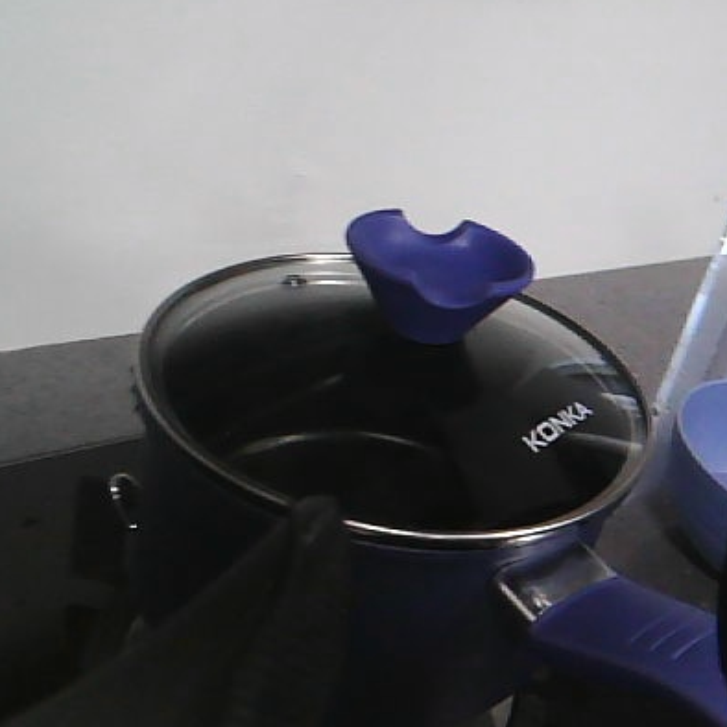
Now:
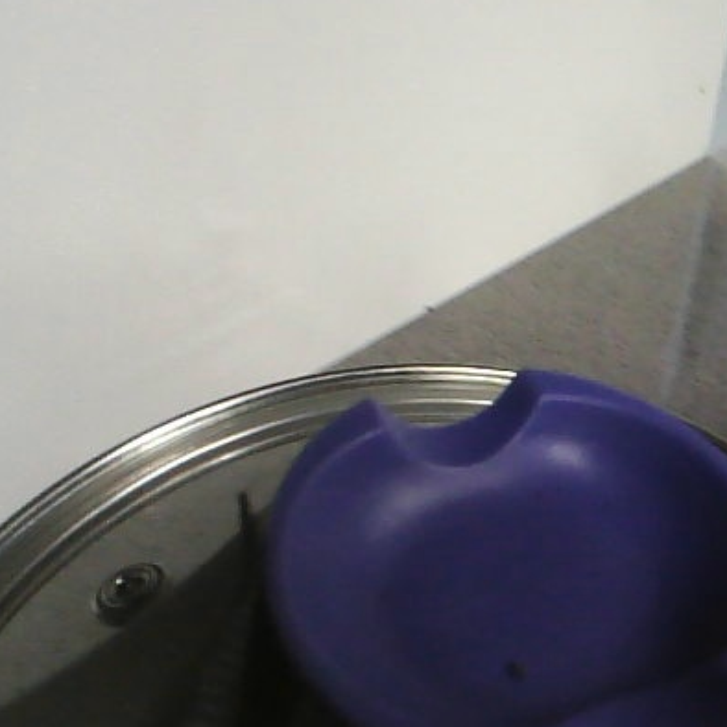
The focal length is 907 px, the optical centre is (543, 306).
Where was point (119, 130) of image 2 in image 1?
[245, 78]
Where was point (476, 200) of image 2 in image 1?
[496, 217]
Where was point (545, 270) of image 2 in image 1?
[540, 288]
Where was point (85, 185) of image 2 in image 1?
[214, 108]
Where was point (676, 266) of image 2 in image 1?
[648, 312]
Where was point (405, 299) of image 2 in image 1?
hidden
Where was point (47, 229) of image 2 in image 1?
[181, 129]
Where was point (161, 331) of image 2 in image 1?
[235, 229]
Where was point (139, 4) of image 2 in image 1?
[280, 0]
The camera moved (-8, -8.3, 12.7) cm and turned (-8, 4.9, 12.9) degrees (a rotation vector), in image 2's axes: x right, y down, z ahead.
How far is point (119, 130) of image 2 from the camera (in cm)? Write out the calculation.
Same point in image 1: (245, 78)
Lens distortion: small
With the camera's turn undone = (245, 78) rotated by (8, -4.9, -12.9) degrees = (80, 16)
Disparity in y = 16 − 130 = -114 px
Pixels from centre = 16 − 306 = -290 px
Depth = (focal length × move down − pixels from centre × move ahead) ÷ disparity = (907 × (-8.3) − (-290) × 12.7) ÷ (-114) = (-7528.1 − (-3683)) ÷ (-114) = -3845.1 ÷ (-114) = 33.7 cm
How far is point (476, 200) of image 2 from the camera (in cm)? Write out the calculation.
Same point in image 1: (496, 217)
Lens distortion: small
With the camera's turn undone = (496, 217) rotated by (8, -4.9, -12.9) degrees = (382, 108)
Disparity in x = 382 − 476 = -94 px
Pixels from centre = 382 − 543 = -161 px
Depth = (focal length × move right − pixels from centre × move ahead) ÷ disparity = (907 × (-8) − (-161) × 12.7) ÷ (-94) = (-7256 − (-2044.7)) ÷ (-94) = -5211.3 ÷ (-94) = 55.4 cm
